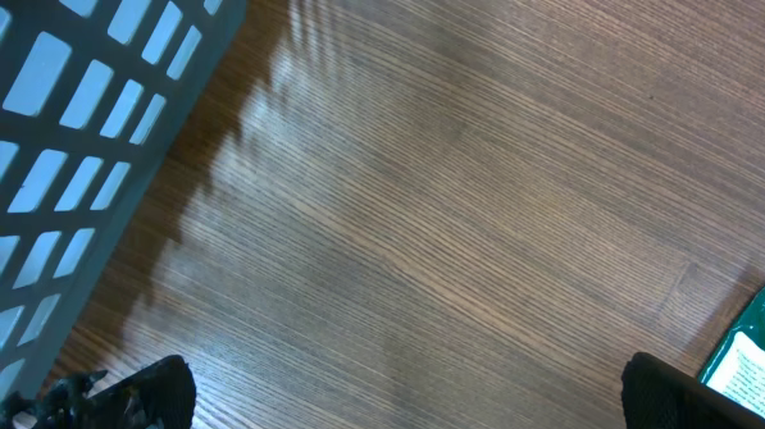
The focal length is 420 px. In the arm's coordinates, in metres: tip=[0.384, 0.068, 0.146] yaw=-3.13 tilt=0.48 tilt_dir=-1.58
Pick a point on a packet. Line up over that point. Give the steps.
Packet: at (761, 370)
Spot straight below the gripper: (405, 292)
Gap right in the image ~ 0.212 m
Gap up in the image ~ -0.042 m
Image right, in the arm's axes = (cos(yaw), sin(yaw)) = (cos(-3.13), sin(-3.13)) = (-1.000, -0.012)
Image up, in the arm's axes = (-sin(yaw), cos(yaw)) = (0.012, -1.000)
Move = gap right * image right + gap up * image up = 0.212 * (-1.000, -0.012) + (-0.042) * (0.012, -1.000) = (-0.213, 0.039) m
Target = tip + move = (0.384, 0.068) + (-0.213, 0.039) = (0.171, 0.107) m
Length of the move = sqrt((-0.213)**2 + 0.039**2) = 0.217 m
Lined up before moving (within 0.02 m)? 0.217 >= 0.02, so no
